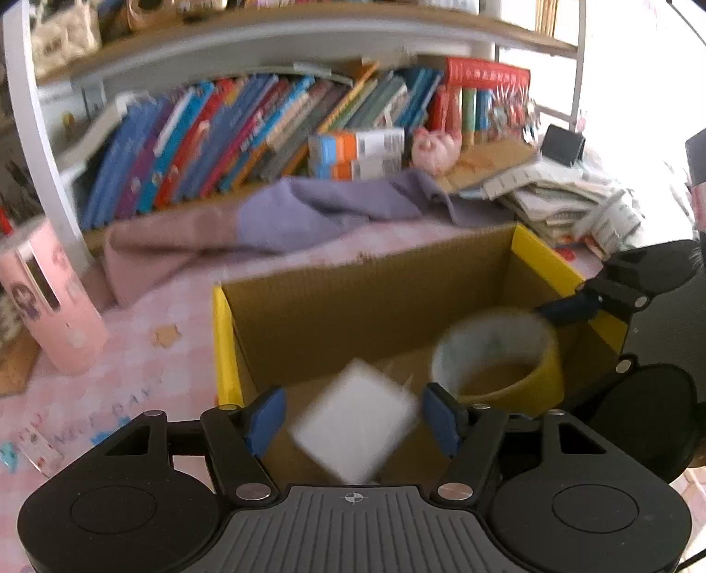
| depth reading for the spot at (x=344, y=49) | 58 centimetres. |
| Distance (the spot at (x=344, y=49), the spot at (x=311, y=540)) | 75 centimetres. |
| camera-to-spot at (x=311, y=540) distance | 5 centimetres. |
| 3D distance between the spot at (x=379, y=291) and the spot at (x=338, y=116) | 39 centimetres. |
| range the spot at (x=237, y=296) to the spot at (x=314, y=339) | 7 centimetres. |
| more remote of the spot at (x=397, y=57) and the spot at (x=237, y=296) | The spot at (x=397, y=57). |
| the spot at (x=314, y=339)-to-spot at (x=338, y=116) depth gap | 25 centimetres. |
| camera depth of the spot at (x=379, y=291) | 25 centimetres. |
